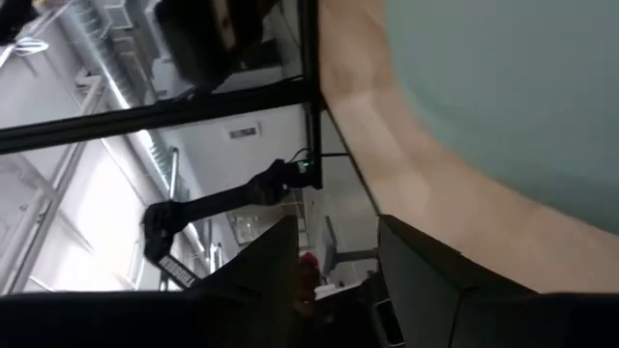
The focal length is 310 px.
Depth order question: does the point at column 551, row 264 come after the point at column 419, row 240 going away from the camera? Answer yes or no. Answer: yes
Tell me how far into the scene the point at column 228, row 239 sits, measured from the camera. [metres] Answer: approx. 4.31 m
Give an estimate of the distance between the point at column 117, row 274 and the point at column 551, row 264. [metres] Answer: approx. 3.72 m
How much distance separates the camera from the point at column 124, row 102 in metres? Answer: approx. 3.47 m
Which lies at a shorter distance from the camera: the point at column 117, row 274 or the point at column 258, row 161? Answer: the point at column 117, row 274
